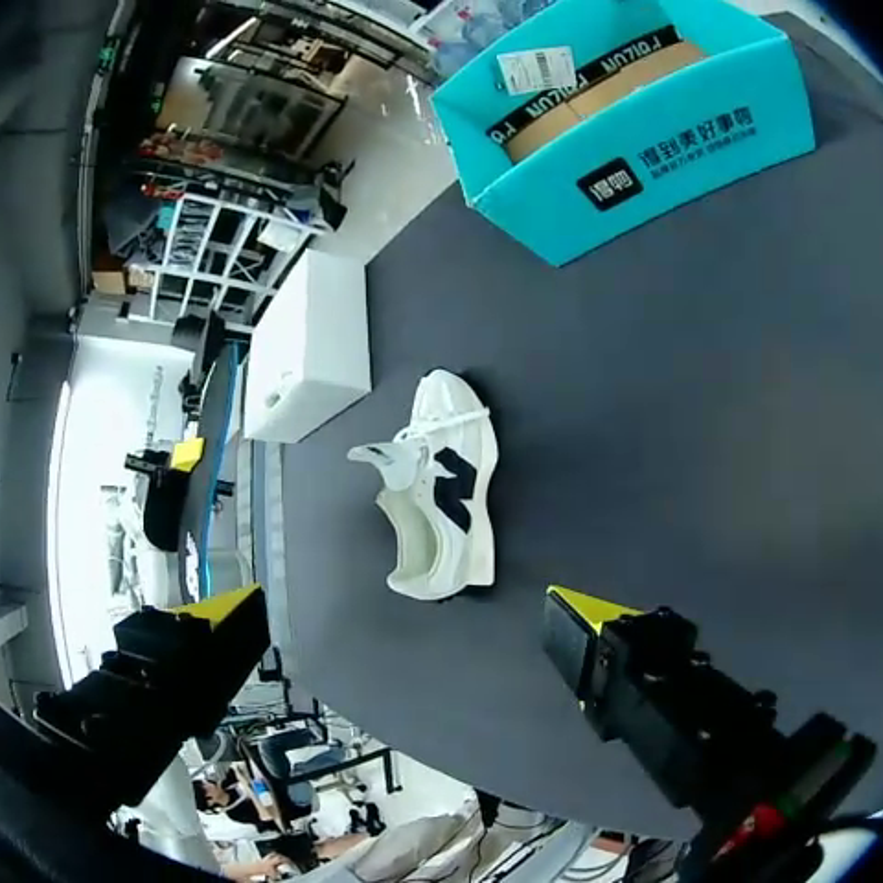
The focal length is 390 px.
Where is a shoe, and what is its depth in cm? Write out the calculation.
Location: (438, 464)
Endpoints: (412, 416), (465, 586)
Apparent span = sqrt((465 - 412)**2 + (586 - 416)**2) = 178 px
Real span ~ 21.2 cm
Depth = focal length * real span / apparent span = 390 * 21.2 / 178 = 46.4 cm
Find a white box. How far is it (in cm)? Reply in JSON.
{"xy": [311, 348], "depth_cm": 63.7}
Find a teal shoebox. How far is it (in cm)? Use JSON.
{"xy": [593, 173], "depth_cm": 25.7}
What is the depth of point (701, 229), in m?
0.26
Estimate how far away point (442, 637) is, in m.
0.51
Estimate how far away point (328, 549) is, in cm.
80.1
